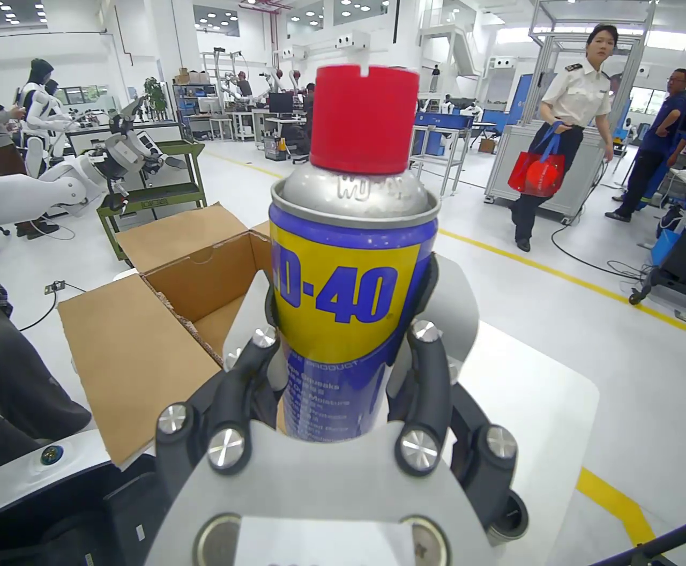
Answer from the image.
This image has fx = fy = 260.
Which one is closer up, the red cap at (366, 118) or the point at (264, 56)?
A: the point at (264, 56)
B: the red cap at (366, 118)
B
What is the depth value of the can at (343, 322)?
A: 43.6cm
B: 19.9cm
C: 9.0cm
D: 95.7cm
C
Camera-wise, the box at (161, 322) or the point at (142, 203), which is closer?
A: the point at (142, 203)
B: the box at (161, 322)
B
